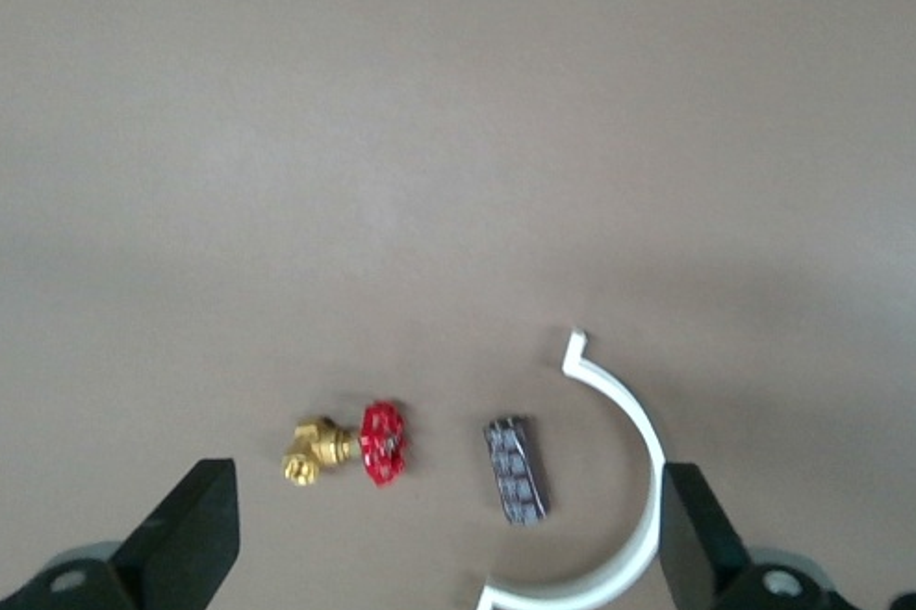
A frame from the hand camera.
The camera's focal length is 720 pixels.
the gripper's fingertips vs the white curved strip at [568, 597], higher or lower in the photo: higher
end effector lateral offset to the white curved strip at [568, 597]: right by 57 millimetres
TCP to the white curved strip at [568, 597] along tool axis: 274 millimetres
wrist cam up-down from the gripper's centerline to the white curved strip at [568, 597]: down by 196 millimetres
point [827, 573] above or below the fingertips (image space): below
